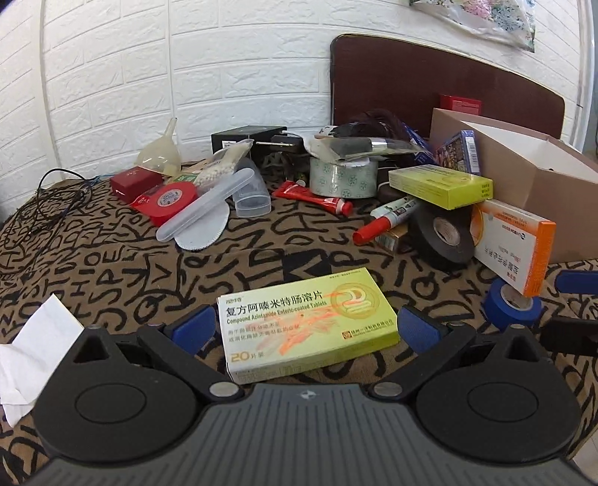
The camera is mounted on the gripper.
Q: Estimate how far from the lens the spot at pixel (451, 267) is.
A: 21.9 cm
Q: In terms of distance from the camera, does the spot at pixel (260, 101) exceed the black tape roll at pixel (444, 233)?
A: Yep
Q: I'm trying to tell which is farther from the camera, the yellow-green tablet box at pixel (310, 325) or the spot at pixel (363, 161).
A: The spot at pixel (363, 161)
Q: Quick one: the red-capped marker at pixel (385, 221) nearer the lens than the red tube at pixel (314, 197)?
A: Yep
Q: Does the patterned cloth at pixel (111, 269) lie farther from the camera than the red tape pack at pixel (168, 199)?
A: Nope
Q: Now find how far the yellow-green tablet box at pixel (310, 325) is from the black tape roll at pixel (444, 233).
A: 14.5 cm
